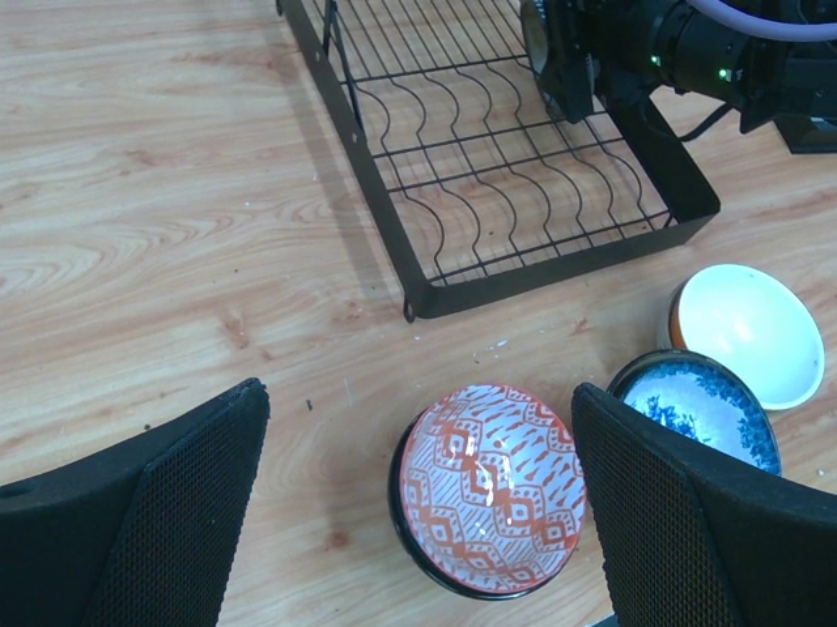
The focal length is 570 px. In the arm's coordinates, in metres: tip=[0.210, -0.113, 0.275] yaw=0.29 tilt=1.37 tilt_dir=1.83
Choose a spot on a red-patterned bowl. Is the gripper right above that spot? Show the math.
Red-patterned bowl: pixel (485, 490)
Where the gripper would land: (352, 527)
Error right in the picture ≈ 0.083 m
Error up in the picture ≈ 0.021 m
Picture right, in the arm's axes = (cos(yaw), sin(yaw)) = (cos(0.29), sin(0.29)) = (0.958, 0.286)
Picture up, in the arm's axes = (-sin(yaw), cos(yaw)) = (-0.286, 0.958)
Move = error right × picture right + error up × picture up = 0.083 × (0.958, 0.286) + 0.021 × (-0.286, 0.958) = (0.074, 0.044) m
Target = tip + move = (0.210, -0.113) + (0.074, 0.044) = (0.284, -0.069) m
Distance to move = √(0.074² + 0.044²) = 0.086 m
Lined up (within 0.02 m)? 0.086 ≥ 0.02, so no
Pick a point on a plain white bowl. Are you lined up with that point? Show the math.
Plain white bowl: pixel (739, 316)
Where the gripper would land: (352, 527)
Error right in the picture ≈ 0.298 m
Error up in the picture ≈ 0.168 m
Picture right, in the arm's axes = (cos(yaw), sin(yaw)) = (cos(0.29), sin(0.29)) = (0.958, 0.286)
Picture up, in the arm's axes = (-sin(yaw), cos(yaw)) = (-0.286, 0.958)
Move = error right × picture right + error up × picture up = 0.298 × (0.958, 0.286) + 0.168 × (-0.286, 0.958) = (0.237, 0.246) m
Target = tip + move = (0.210, -0.113) + (0.237, 0.246) = (0.447, 0.133) m
Distance to move = √(0.237² + 0.246²) = 0.342 m
Lined up (within 0.02 m)? 0.342 ≥ 0.02, so no
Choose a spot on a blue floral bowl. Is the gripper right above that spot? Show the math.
Blue floral bowl: pixel (674, 384)
Where the gripper would land: (352, 527)
Error right in the picture ≈ 0.201 m
Error up in the picture ≈ 0.087 m
Picture right, in the arm's axes = (cos(yaw), sin(yaw)) = (cos(0.29), sin(0.29)) = (0.958, 0.286)
Picture up, in the arm's axes = (-sin(yaw), cos(yaw)) = (-0.286, 0.958)
Move = error right × picture right + error up × picture up = 0.201 × (0.958, 0.286) + 0.087 × (-0.286, 0.958) = (0.168, 0.141) m
Target = tip + move = (0.210, -0.113) + (0.168, 0.141) = (0.378, 0.028) m
Distance to move = √(0.168² + 0.141²) = 0.219 m
Lined up (within 0.02 m)? 0.219 ≥ 0.02, so no
